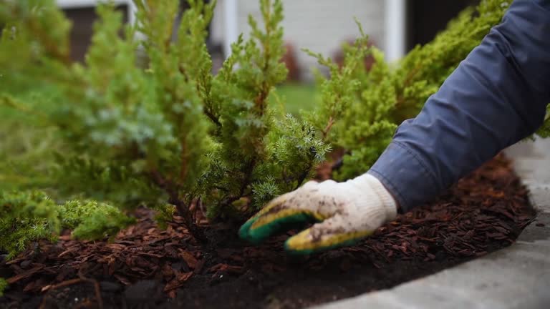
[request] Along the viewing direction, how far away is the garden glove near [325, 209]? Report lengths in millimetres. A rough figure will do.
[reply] Approx. 775 mm.
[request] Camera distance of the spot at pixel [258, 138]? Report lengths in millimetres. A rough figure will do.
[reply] Approx. 798 mm.
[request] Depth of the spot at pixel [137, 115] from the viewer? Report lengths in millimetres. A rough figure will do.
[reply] Approx. 715 mm.
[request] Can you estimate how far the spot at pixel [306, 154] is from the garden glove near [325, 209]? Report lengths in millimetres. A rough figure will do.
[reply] Approx. 85 mm.
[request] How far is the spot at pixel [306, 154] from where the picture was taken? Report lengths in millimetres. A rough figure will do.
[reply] Approx. 824 mm.
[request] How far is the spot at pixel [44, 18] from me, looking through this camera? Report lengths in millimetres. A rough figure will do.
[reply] Approx. 705 mm.
